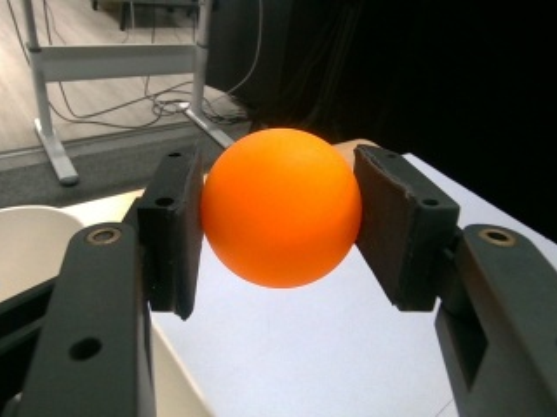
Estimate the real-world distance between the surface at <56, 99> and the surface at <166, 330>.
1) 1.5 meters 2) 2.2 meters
2
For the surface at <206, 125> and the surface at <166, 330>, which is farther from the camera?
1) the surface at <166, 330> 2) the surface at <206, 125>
2
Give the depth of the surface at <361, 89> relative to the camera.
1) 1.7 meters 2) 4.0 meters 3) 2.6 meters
1
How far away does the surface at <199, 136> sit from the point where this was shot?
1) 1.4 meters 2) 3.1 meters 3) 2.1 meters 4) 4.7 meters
3
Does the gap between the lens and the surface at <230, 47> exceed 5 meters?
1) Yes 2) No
2
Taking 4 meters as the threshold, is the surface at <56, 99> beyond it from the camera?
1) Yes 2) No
2
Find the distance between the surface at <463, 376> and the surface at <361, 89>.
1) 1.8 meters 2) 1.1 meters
1
